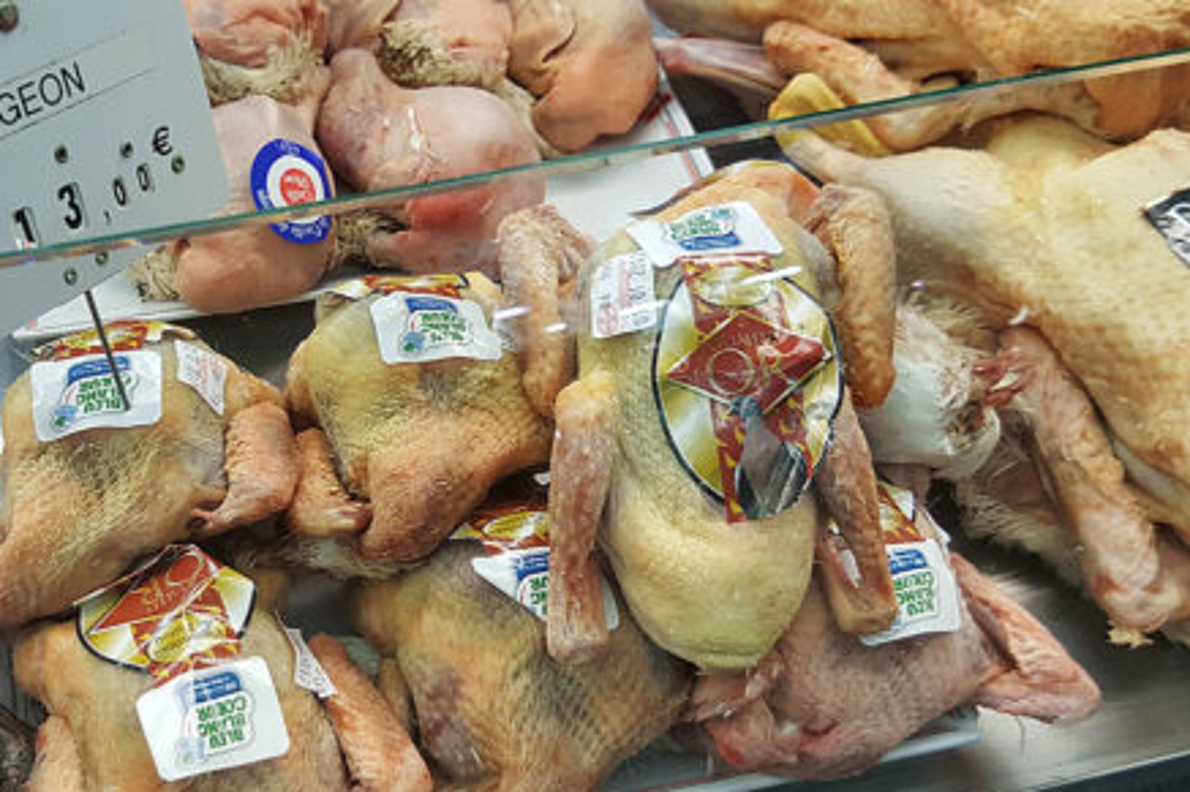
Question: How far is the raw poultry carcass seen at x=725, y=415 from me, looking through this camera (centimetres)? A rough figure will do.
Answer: 80 cm

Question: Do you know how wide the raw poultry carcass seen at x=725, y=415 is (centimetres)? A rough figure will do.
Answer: 11 cm

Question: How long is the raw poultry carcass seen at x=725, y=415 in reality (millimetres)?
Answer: 190 mm

